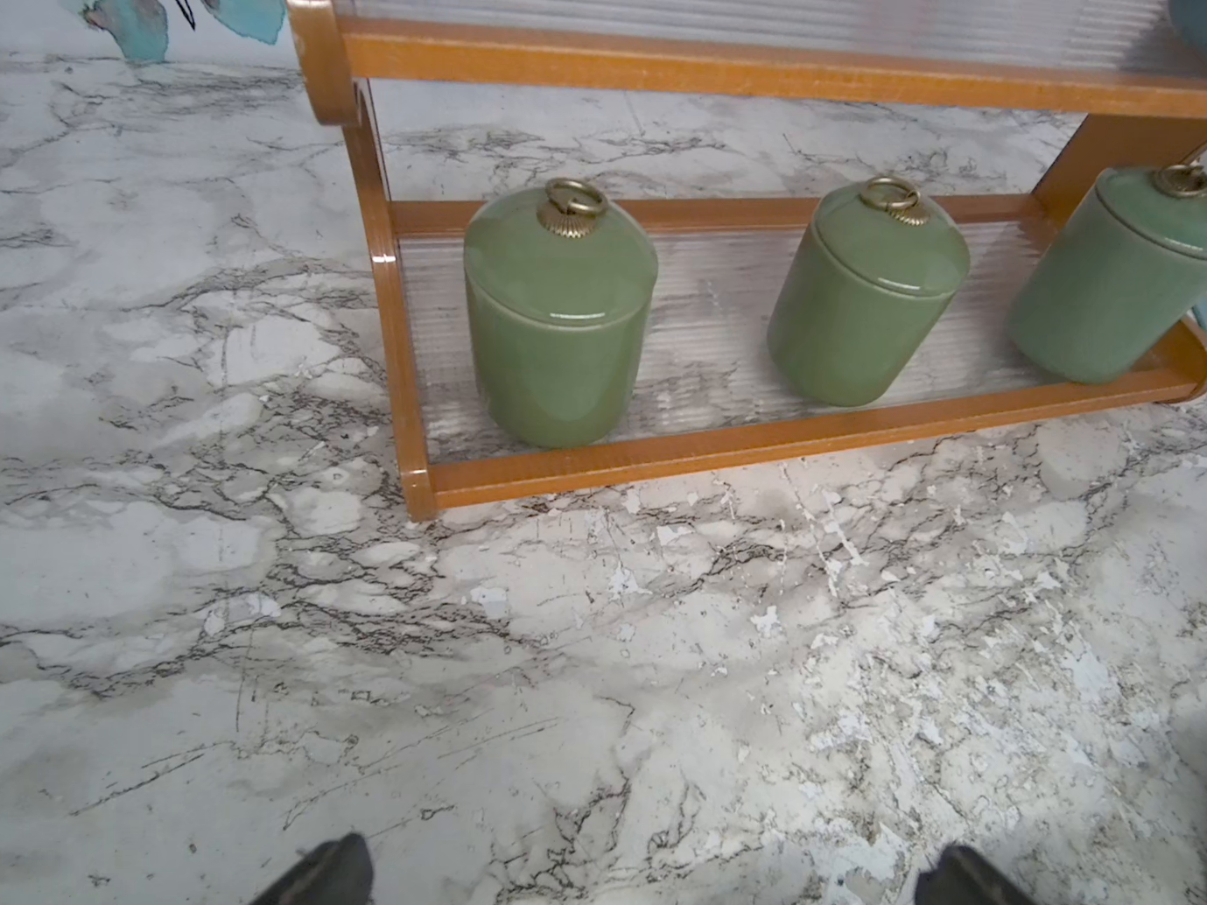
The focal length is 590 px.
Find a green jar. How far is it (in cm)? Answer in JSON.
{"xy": [557, 257], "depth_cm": 21.1}
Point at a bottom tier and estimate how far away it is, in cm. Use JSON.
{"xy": [715, 407], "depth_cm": 32.4}
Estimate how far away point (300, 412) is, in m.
0.281
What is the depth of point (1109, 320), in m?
0.324
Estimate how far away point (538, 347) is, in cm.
21.8
